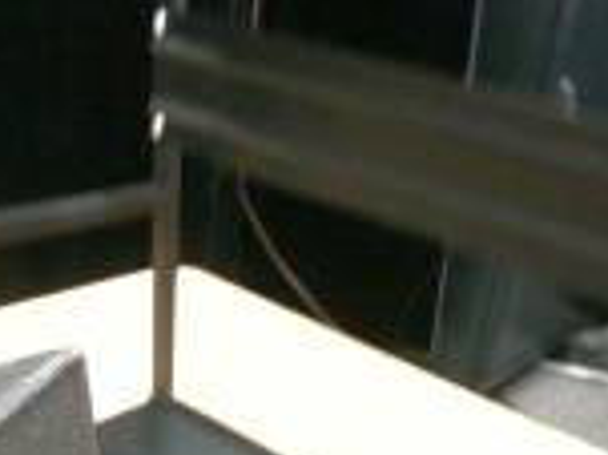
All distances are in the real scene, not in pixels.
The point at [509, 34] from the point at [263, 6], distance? 0.54 m
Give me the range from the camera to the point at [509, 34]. 1.76 m
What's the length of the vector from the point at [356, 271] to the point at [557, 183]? 1.42 m
